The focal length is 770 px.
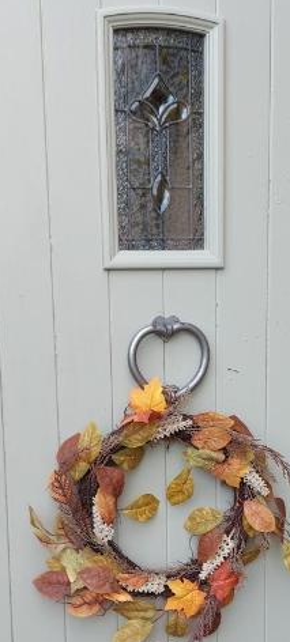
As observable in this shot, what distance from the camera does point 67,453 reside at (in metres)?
1.53

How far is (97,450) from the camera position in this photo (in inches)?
60.3

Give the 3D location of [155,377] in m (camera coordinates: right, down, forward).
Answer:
(0.02, 0.12, 1.61)

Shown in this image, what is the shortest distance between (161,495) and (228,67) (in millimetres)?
895

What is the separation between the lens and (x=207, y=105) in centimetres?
164

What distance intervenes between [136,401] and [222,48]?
2.41 ft

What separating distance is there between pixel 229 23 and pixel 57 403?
843mm

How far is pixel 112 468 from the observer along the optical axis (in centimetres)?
154

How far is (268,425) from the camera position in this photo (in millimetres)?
1671

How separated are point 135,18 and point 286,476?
0.99 m

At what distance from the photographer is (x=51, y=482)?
5.07ft

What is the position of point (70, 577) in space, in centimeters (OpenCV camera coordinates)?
(-15, 52, 151)

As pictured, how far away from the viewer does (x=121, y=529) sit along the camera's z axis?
63.0 inches

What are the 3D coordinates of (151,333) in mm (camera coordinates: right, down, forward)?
(14, 29, 1609)

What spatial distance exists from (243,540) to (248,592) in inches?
6.0

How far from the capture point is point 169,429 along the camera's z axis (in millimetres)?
1557

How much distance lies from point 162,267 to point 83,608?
72cm

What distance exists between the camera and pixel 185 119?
1650mm
